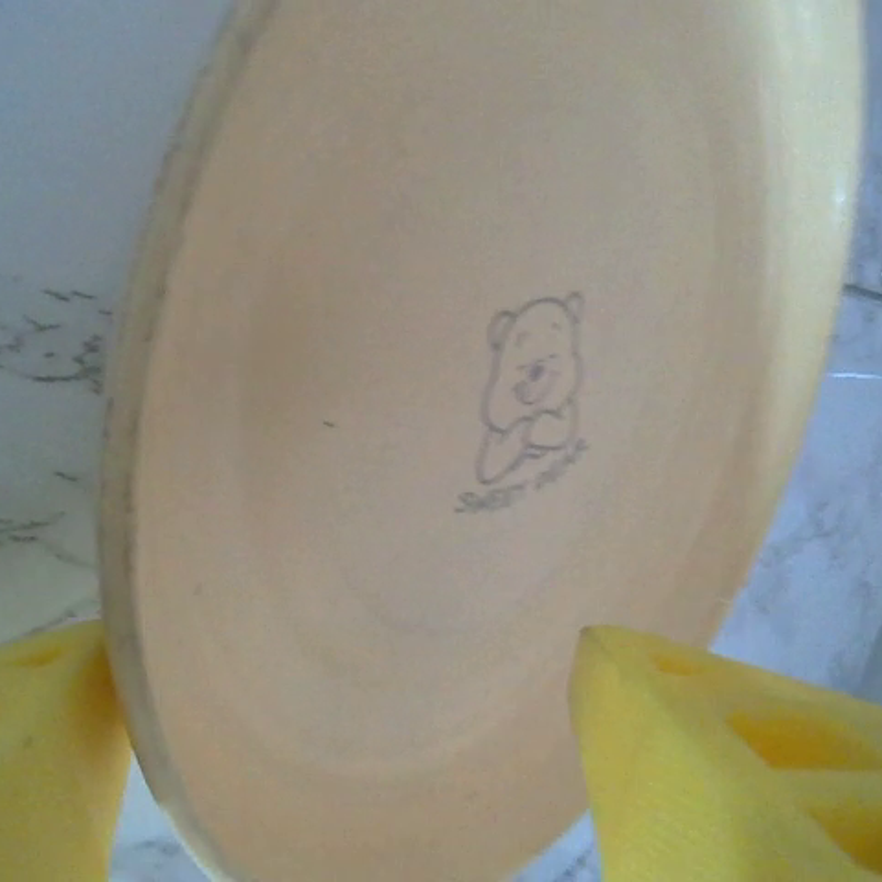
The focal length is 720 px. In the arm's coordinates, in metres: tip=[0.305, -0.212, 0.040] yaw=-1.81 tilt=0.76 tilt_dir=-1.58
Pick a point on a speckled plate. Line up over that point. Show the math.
Speckled plate: at (484, 298)
Spot straight below the gripper: (262, 595)
Error right in the picture ≈ 0.051 m
Error up in the picture ≈ 0.039 m
Picture right, in the arm's axes = (cos(yaw), sin(yaw)) = (cos(-1.81), sin(-1.81)) = (-0.237, -0.972)
Picture up, in the arm's axes = (-sin(yaw), cos(yaw)) = (0.972, -0.237)
Move = error right × picture right + error up × picture up = 0.051 × (-0.237, -0.972) + 0.039 × (0.972, -0.237) = (0.026, -0.059) m
Target = tip + move = (0.305, -0.212) + (0.026, -0.059) = (0.331, -0.271) m
Distance to move = √(0.026² + (-0.059)²) = 0.064 m
Lined up already (within 0.02 m)? 0.064 ≥ 0.02, so no
